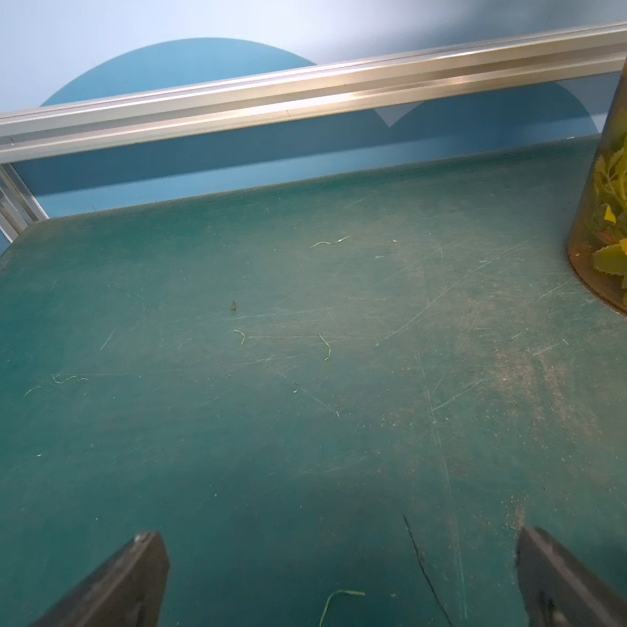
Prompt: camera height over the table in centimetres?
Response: 17.5 cm

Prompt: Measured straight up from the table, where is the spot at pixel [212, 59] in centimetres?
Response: 9.7 cm

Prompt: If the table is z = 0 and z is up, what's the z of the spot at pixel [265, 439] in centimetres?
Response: 0.0 cm

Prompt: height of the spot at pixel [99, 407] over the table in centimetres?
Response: 0.0 cm

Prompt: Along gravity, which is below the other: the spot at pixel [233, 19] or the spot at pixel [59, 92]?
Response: the spot at pixel [59, 92]

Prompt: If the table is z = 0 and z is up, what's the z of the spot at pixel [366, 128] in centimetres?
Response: 2.9 cm

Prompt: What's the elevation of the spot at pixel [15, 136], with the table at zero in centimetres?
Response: 7.8 cm

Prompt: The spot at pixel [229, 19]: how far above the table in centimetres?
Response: 12.1 cm

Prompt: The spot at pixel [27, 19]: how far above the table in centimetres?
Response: 14.1 cm

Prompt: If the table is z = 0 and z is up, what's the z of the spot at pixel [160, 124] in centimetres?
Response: 7.0 cm

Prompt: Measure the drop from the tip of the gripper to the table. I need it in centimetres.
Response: 7.1 cm

